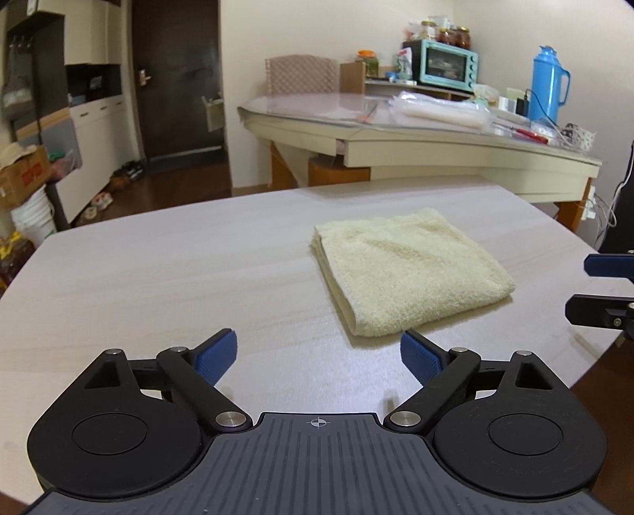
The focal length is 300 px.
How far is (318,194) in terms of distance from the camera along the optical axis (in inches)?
15.91

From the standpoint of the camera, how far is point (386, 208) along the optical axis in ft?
1.200

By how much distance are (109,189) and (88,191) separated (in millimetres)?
373

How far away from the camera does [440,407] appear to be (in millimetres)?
63

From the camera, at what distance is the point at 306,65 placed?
140.9 centimetres

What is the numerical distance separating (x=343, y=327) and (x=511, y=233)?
26.5cm

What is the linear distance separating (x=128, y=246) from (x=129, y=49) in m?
3.292

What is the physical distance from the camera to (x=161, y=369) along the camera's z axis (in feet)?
0.257

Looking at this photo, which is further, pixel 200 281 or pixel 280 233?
pixel 280 233

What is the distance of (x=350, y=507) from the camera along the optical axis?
0.112 feet

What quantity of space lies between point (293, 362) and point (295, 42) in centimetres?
182.4

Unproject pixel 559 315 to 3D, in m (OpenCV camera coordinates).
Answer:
(0.219, 0.049, 0.198)

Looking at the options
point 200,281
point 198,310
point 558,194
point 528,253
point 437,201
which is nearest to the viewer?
point 198,310

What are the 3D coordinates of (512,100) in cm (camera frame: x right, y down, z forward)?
(72.6, -59.3, 80.0)

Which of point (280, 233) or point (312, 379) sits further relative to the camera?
point (280, 233)

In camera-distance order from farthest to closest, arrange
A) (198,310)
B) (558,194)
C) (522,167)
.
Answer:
1. (558,194)
2. (522,167)
3. (198,310)

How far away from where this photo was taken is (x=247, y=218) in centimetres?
34.7

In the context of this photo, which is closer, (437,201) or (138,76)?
(437,201)

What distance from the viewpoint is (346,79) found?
1475mm

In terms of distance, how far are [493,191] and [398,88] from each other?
1.501 metres

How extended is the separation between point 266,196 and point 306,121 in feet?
0.443

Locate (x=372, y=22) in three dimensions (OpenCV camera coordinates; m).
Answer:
(0.345, -1.488, 1.386)

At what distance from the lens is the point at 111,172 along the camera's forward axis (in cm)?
213.4
